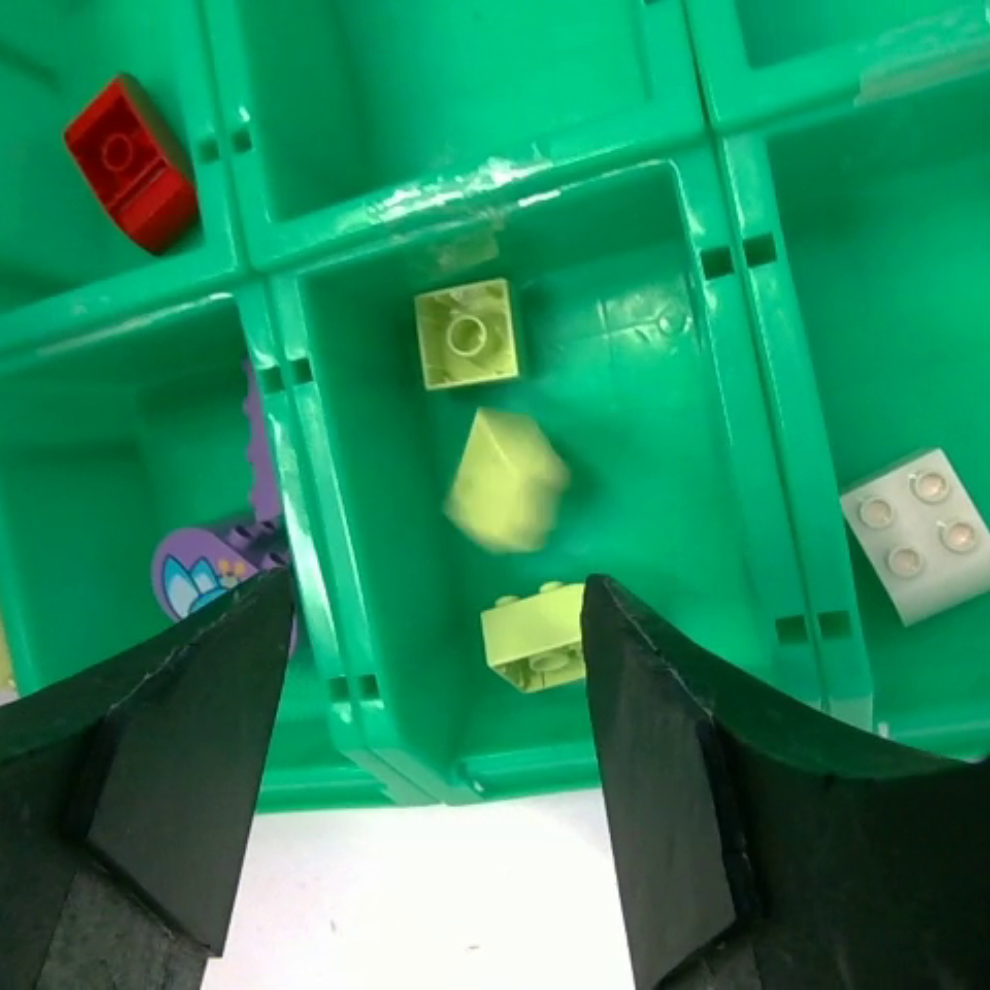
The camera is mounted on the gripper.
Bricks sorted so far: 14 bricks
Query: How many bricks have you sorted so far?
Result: I have sorted 14 bricks so far.
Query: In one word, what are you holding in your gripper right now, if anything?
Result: Nothing
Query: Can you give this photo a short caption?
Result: Toy bricks in green bins
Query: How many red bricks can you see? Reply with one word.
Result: One
Query: Check the length of the white brick at (916, 533). Tell me briefly.
Result: 1.8 inches, roughly.
